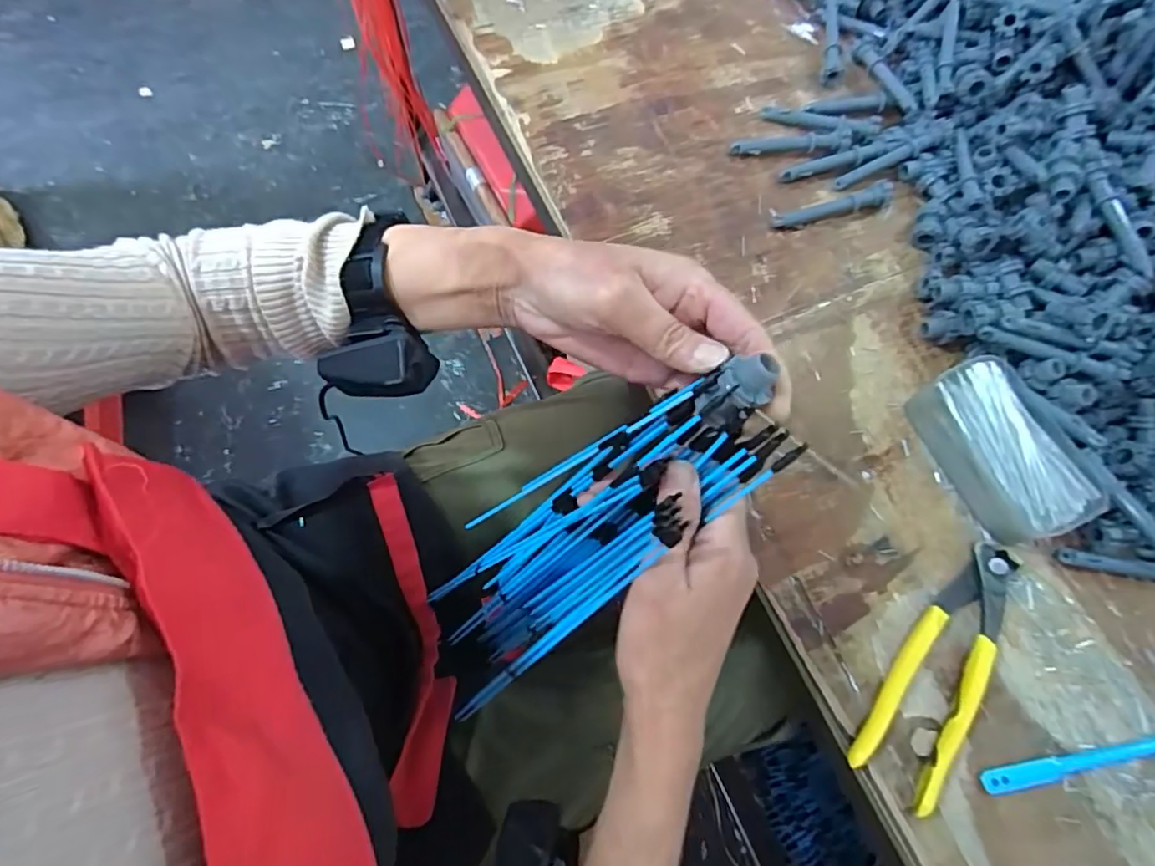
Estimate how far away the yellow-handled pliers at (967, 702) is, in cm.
36.4
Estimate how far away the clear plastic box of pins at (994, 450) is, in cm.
40.0
